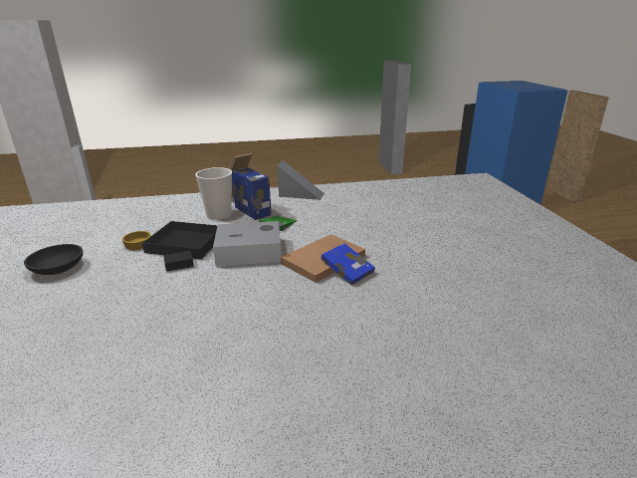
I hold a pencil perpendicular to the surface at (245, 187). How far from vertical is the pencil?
90 deg
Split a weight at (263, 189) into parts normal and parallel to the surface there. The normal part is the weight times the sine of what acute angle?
0 deg
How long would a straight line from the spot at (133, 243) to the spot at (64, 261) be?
4.6 inches
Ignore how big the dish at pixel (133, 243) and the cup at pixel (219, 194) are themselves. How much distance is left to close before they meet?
5.2 inches
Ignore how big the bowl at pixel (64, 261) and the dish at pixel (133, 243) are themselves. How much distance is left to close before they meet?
2.7 inches
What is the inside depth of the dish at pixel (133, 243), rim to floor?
0.5 inches
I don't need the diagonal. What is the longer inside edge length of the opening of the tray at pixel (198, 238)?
4.3 inches
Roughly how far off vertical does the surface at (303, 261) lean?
89 deg
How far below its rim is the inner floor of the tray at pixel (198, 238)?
0.7 inches
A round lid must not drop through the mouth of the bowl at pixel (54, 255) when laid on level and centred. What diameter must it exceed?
3.2 inches
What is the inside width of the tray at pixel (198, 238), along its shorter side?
3.7 inches
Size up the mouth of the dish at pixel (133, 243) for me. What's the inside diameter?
1.8 inches
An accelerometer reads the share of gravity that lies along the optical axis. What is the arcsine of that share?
27 deg
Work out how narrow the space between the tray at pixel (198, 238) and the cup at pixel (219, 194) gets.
2.5 inches
